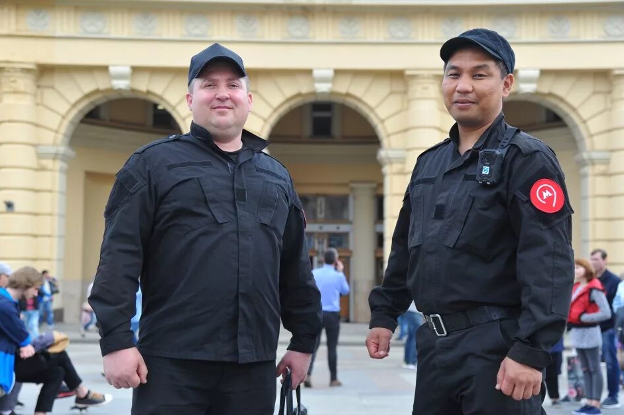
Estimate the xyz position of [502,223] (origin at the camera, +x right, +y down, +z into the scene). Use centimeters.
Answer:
(81, 7, 353)

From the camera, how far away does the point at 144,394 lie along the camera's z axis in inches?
140

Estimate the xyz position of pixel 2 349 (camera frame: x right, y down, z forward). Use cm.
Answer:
(-299, 138, 811)

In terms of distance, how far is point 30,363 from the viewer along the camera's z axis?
8.59m

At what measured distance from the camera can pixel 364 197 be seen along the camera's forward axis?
1088 inches

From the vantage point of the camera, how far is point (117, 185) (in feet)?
12.1

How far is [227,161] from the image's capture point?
3.90m

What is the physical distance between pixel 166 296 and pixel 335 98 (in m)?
18.2

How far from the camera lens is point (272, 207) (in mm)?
3919

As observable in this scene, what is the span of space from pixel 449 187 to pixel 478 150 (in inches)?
8.0

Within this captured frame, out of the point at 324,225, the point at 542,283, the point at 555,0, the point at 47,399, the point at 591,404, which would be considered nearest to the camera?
the point at 542,283

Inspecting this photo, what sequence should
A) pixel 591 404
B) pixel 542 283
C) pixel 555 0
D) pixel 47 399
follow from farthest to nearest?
1. pixel 555 0
2. pixel 591 404
3. pixel 47 399
4. pixel 542 283

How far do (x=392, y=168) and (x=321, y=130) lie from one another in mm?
7574

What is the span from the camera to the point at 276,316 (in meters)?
3.90

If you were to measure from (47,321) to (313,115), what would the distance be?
36.7 feet

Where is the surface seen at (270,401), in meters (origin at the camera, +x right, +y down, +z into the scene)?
(-0.19, 0.88, 3.81)

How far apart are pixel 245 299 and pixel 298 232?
61 cm

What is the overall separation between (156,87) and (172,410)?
18.2 m

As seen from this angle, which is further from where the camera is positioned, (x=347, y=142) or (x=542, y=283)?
(x=347, y=142)

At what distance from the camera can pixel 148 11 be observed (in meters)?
20.7

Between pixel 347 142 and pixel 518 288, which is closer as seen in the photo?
pixel 518 288

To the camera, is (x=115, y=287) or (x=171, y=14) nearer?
(x=115, y=287)

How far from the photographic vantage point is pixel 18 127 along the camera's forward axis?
20.6m
